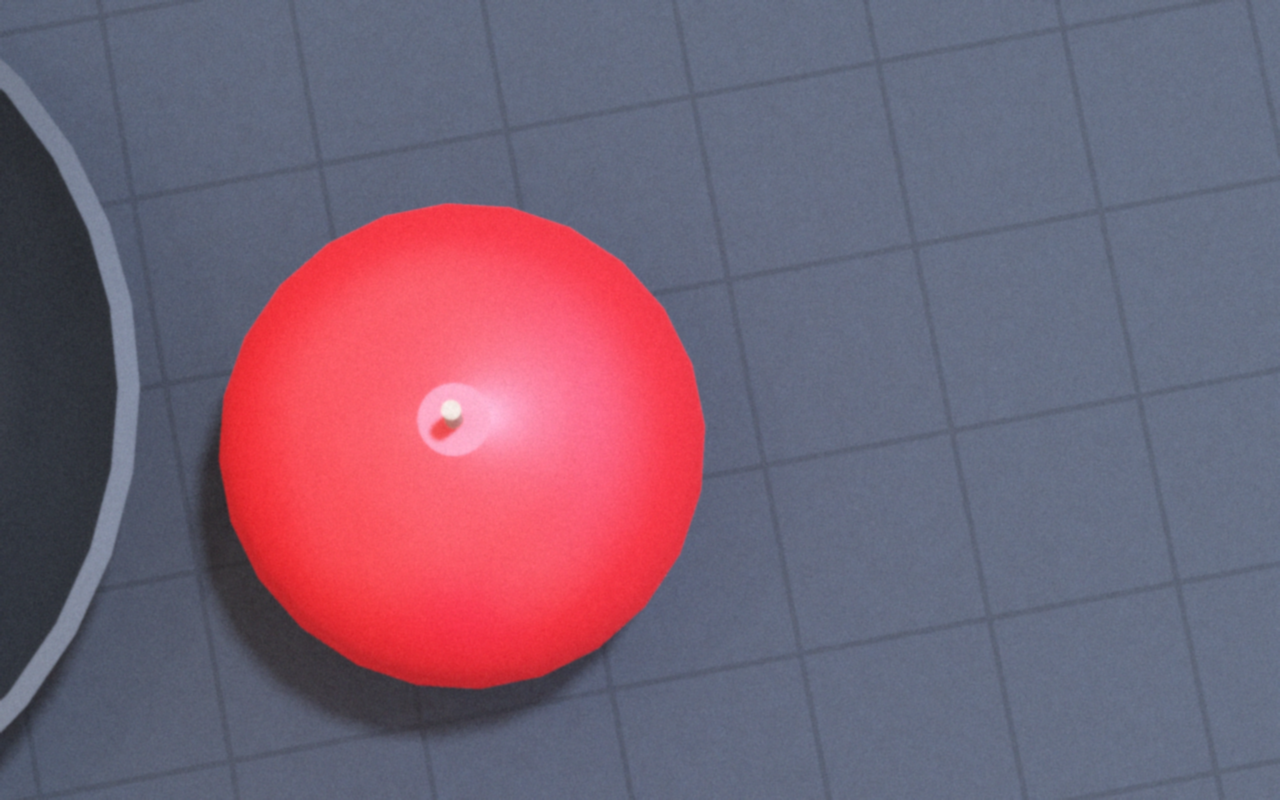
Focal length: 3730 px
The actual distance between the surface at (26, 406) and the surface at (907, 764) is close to 13.7 centimetres.
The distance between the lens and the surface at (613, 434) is 49.1 centimetres.
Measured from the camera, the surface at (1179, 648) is 54.4 centimetres away.
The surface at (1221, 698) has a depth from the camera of 54.3 centimetres.
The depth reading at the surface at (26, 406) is 53.4 centimetres.
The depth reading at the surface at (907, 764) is 54.1 centimetres.
